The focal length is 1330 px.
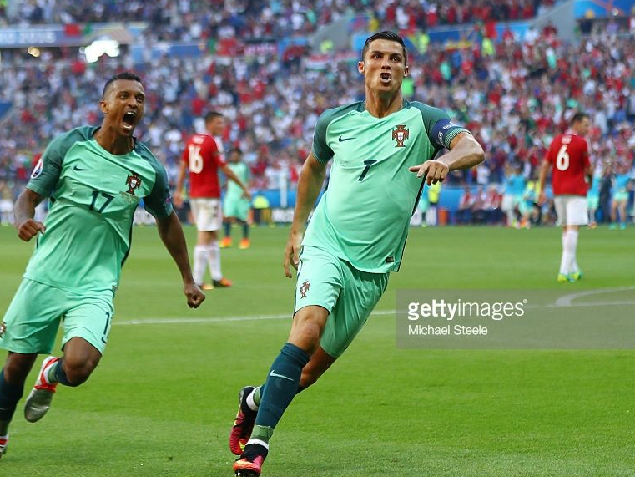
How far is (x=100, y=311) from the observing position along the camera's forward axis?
716 centimetres

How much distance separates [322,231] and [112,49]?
52.2 metres

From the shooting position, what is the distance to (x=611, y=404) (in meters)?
8.49

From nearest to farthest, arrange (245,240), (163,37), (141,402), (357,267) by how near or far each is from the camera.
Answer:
(357,267), (141,402), (245,240), (163,37)

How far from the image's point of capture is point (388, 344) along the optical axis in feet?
39.3

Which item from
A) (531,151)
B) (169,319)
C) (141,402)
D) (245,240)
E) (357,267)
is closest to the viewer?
(357,267)

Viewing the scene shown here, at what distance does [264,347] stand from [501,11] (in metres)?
38.2

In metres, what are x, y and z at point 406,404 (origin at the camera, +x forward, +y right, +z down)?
(8.72, 0.58, 1.09)

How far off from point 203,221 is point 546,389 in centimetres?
995

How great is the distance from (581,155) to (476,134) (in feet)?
81.9

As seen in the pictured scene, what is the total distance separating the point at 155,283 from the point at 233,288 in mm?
1509

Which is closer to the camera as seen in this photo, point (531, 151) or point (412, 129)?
point (412, 129)

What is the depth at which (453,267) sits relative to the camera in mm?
21250

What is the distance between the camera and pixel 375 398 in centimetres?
898

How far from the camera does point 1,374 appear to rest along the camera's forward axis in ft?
23.8

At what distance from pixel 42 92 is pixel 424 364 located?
160 feet

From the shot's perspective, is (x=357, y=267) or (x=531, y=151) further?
(x=531, y=151)

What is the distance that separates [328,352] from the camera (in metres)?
6.79

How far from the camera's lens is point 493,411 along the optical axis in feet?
27.5

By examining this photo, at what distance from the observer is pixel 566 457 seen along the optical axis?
688 cm

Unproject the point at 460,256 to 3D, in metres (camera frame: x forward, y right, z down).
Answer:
(24.22, 2.60, 0.33)

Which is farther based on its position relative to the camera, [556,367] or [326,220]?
[556,367]

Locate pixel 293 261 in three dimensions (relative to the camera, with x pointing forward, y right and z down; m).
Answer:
(7.35, -0.13, 0.12)
